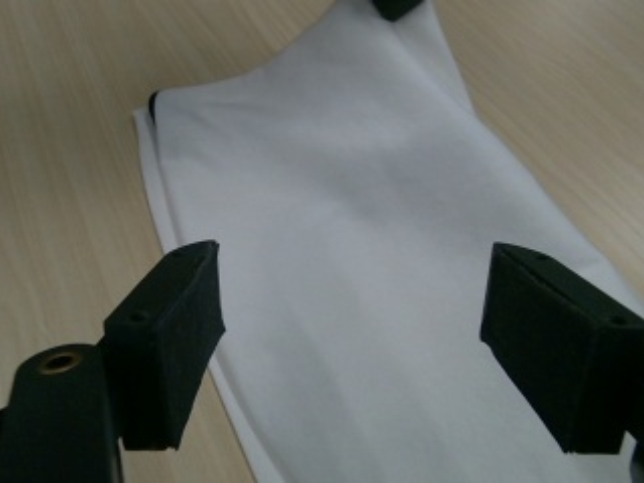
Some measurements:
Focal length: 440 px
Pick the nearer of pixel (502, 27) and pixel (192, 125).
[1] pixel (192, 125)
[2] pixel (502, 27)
1
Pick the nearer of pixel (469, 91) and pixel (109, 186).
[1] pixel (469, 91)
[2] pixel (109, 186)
2
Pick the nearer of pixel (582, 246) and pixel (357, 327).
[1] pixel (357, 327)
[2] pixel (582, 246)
1
